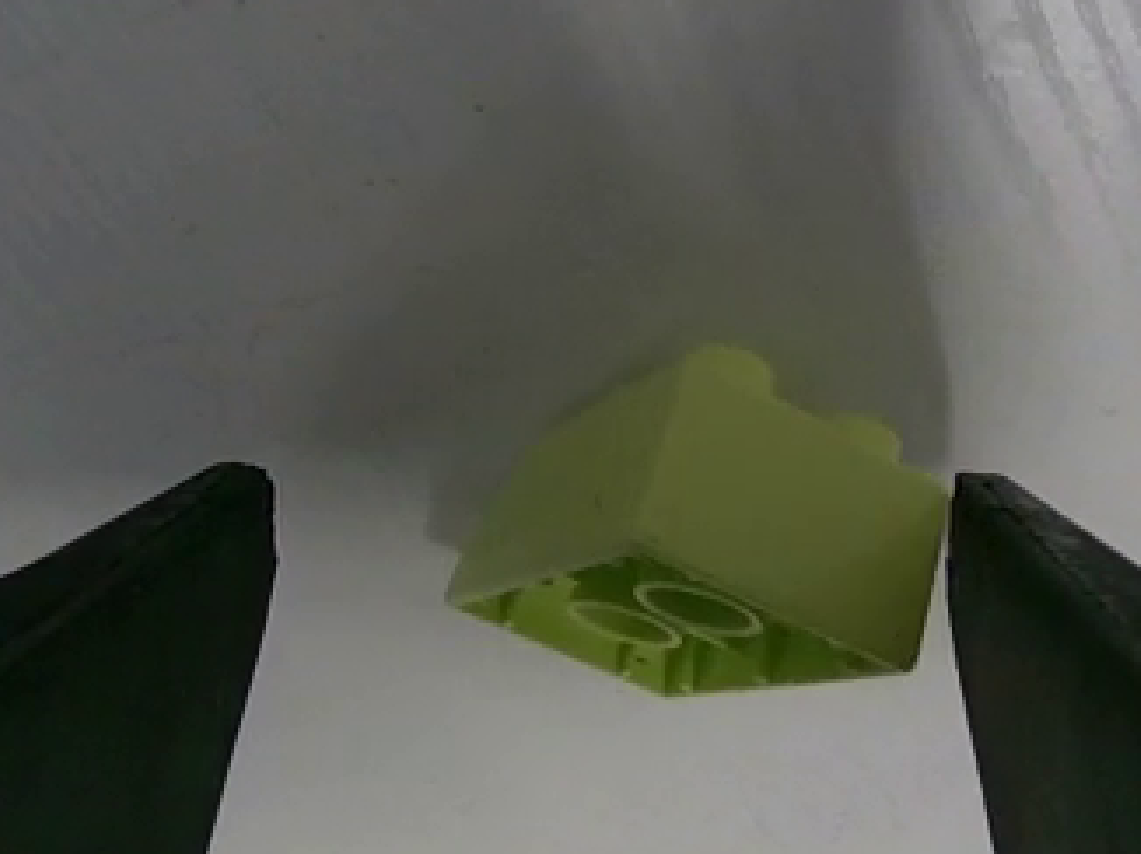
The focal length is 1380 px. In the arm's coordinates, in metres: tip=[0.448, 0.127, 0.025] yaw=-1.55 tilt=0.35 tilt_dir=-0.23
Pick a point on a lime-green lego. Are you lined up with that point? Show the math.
Lime-green lego: at (705, 540)
Spot straight below the gripper: (603, 500)
Gap right in the picture ≈ 0.009 m
Gap up in the picture ≈ 0.010 m, after correcting for the viewing angle (in raw pixels, the point is below the landing spot)
Picture right, in the arm's axes = (cos(yaw), sin(yaw)) = (cos(-1.55), sin(-1.55)) = (0.021, -1.000)
Picture up, in the arm's axes = (-sin(yaw), cos(yaw)) = (1.000, 0.021)
Move = gap right * picture right + gap up * picture up = 0.009 * (0.021, -1.000) + 0.010 * (1.000, 0.021) = (0.010, -0.009) m
Goal = tip + move = (0.448, 0.127) + (0.010, -0.009) = (0.458, 0.118) m
Distance to move = sqrt(0.010^2 + (-0.009)^2) = 0.013 m
Lined up (within 0.02 m)? 0.013 < 0.02, so yes
